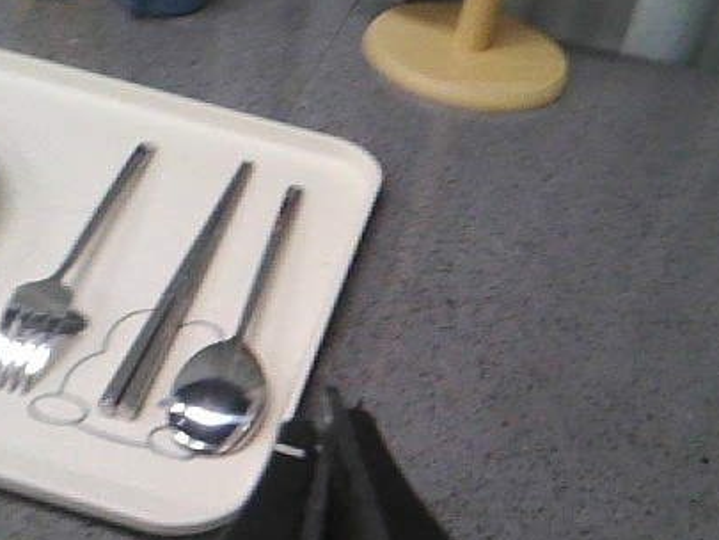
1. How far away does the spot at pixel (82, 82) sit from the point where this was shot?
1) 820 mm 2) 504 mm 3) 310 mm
2
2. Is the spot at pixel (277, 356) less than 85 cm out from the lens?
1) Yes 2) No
1
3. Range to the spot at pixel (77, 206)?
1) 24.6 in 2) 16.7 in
2
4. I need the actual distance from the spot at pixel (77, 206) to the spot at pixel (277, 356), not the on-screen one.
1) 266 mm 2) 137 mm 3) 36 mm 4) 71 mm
2
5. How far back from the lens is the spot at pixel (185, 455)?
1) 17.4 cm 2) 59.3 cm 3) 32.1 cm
3
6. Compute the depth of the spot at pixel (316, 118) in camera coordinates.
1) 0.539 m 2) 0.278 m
1
